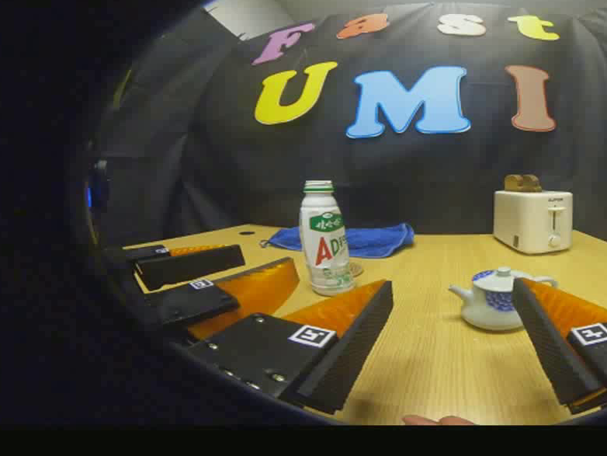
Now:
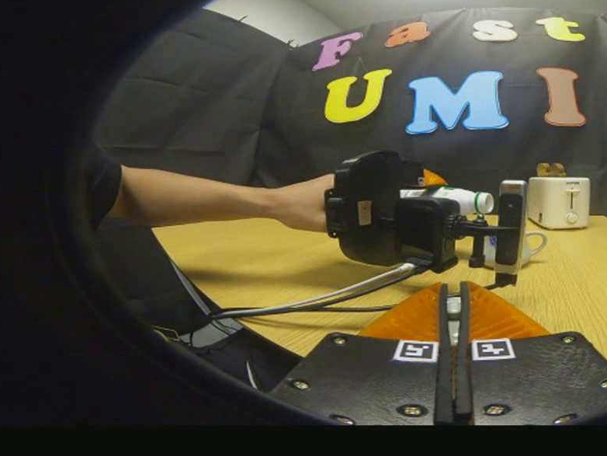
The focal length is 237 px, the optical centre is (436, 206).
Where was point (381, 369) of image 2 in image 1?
on the gripper
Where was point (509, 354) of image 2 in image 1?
on the gripper
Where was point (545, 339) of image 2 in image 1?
on the gripper
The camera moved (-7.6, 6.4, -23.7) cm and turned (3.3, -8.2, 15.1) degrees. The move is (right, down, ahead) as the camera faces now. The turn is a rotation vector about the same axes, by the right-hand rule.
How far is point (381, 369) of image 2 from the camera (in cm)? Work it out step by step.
In image 1: it moves with the camera, so can't triangulate
Depth by eye ≈ 5.4 cm
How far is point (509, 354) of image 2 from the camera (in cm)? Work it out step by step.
In image 1: it moves with the camera, so can't triangulate
Depth by eye ≈ 6.0 cm
